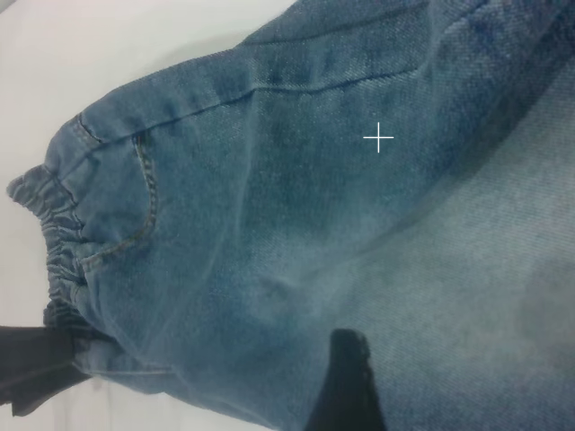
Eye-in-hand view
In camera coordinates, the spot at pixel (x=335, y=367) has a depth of 10.4cm.
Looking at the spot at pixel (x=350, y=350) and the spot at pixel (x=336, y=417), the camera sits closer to the spot at pixel (x=336, y=417).
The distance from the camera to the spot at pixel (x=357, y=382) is 9.8cm.
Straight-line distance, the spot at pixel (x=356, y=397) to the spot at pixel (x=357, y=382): 0.5cm.
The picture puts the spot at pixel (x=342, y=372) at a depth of 10.2cm.
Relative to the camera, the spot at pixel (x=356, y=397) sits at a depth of 9.3cm.
